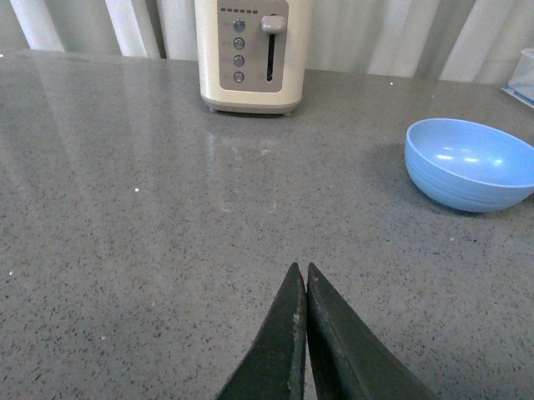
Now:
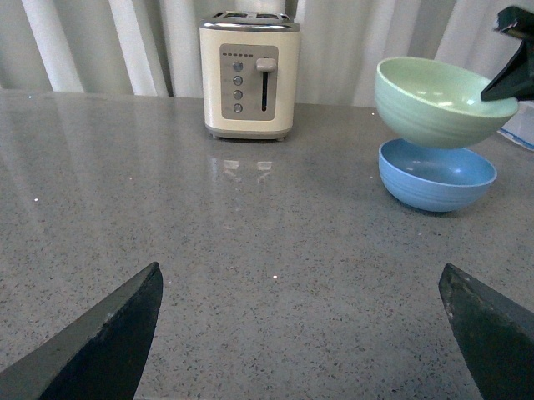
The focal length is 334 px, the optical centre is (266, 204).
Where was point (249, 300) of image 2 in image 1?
[249, 331]
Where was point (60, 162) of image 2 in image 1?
[31, 138]
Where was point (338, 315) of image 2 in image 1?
hidden
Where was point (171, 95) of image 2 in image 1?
[163, 57]
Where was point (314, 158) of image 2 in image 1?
[325, 138]
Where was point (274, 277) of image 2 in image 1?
hidden
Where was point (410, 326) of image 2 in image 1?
[448, 371]
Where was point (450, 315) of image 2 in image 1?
on the gripper
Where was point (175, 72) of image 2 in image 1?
[167, 30]
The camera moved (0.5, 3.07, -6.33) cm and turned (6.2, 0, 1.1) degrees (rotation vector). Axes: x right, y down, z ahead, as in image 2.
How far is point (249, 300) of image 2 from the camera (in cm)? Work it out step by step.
Match in image 1: (249, 331)
Lens distortion: small
Without the rotation = (249, 331) rotated by (-6.2, 0, -1.1) degrees = (251, 375)
Parallax in y = 375 - 300 = 75 px
Pixels from centre = 375 - 204 = 171 px
Depth = (focal length · move down - pixels from centre · move ahead) / parallax = (334 · 3.07 - 171 · (-6.33)) / 75 = (1025.38 - (-1082.43)) / 75 = 2107.81 / 75 = 28.1 cm
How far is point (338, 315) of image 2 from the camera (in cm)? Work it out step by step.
Match in image 1: hidden, so can't triangulate
Estimated depth ≈ 26.9 cm
